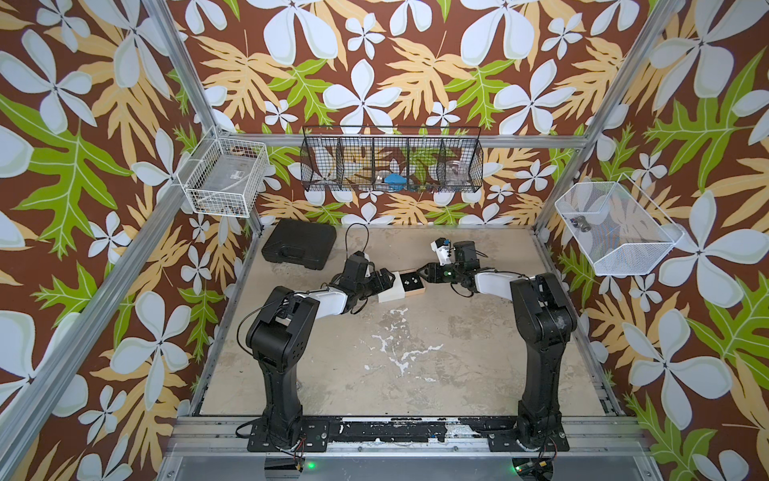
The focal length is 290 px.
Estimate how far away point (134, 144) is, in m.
0.640
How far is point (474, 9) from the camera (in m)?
0.705
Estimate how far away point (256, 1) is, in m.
0.692
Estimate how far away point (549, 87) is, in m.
0.840
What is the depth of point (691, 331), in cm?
63.4
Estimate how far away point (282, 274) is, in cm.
108.4
